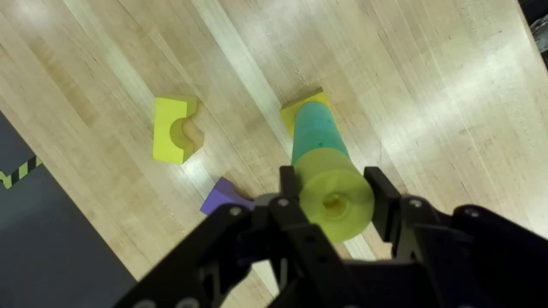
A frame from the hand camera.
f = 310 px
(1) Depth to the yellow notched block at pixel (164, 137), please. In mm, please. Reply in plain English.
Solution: The yellow notched block at pixel (164, 137) lies at roughly 365 millimeters from the camera.
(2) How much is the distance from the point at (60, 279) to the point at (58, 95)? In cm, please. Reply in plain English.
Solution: The direct distance between the point at (60, 279) and the point at (58, 95) works out to 193.2 centimeters.
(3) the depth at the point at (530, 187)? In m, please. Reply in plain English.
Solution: The depth of the point at (530, 187) is 0.370 meters.
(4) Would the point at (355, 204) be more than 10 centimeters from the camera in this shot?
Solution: Yes.
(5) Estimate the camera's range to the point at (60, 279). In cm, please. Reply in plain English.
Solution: From where the picture was taken, the point at (60, 279) is about 185.4 centimeters away.
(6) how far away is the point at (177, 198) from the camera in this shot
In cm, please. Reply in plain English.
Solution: The estimated depth of the point at (177, 198) from the camera is 43.2 centimeters.
